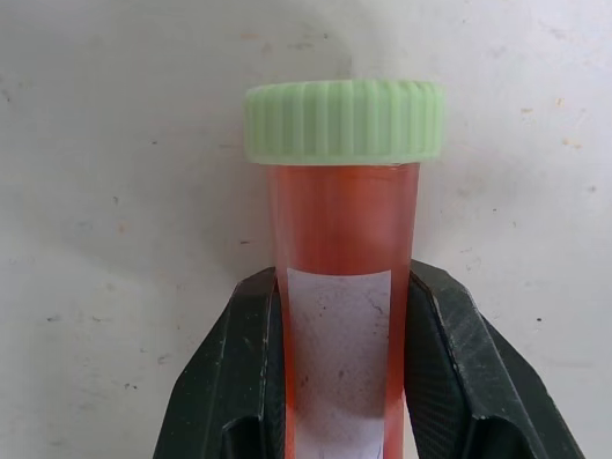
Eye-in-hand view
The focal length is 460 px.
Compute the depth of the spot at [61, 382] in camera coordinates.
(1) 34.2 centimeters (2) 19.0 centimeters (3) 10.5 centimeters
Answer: 3
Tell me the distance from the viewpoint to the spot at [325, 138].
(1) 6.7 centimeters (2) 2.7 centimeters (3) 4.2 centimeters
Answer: 1
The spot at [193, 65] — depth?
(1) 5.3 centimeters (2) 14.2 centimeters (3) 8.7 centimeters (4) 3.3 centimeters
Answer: 3
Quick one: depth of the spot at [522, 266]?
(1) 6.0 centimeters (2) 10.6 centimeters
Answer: 2
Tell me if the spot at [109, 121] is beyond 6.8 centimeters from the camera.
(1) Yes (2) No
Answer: 1
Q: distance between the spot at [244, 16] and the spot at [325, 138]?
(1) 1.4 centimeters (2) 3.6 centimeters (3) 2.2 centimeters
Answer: 2
